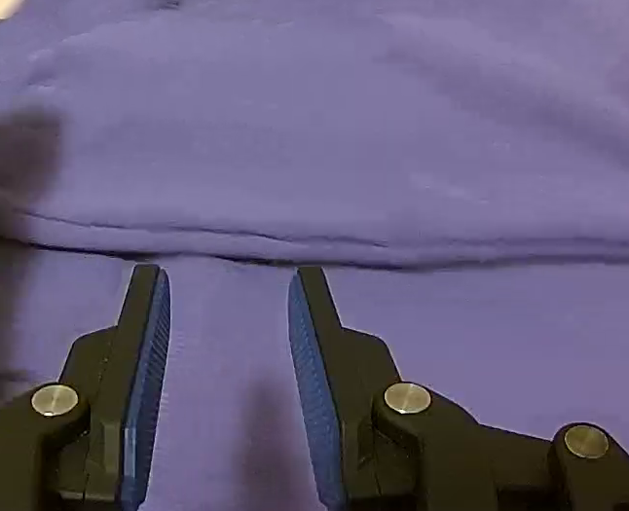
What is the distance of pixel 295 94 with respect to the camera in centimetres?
29.4

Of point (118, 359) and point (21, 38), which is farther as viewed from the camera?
point (21, 38)

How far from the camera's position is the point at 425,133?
0.896 ft

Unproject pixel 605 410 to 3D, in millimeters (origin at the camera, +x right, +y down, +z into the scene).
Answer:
(114, 64, 210)

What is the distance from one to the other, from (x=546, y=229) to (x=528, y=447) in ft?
0.586

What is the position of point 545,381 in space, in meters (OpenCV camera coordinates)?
(0.091, 0.051, 0.219)

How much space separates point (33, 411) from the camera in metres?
0.079

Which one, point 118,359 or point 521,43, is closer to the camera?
point 118,359

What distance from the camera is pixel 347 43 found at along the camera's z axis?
11.98 inches

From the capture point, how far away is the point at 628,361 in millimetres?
216

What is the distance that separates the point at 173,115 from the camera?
300mm

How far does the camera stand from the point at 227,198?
275 mm

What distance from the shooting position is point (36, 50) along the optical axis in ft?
1.148

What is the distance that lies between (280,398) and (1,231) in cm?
17.2

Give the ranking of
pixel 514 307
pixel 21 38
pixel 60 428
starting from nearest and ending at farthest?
pixel 60 428 → pixel 514 307 → pixel 21 38

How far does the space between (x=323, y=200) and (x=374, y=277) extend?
0.043 m

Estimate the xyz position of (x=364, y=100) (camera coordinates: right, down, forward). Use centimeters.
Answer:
(2.5, -7.4, 28.6)

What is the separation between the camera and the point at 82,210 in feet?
0.929

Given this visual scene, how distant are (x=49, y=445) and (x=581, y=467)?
0.241 ft

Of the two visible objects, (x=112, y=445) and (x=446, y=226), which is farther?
(x=446, y=226)

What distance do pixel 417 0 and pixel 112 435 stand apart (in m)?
0.301

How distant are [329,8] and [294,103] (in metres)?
0.072

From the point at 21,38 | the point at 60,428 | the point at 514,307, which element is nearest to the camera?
the point at 60,428
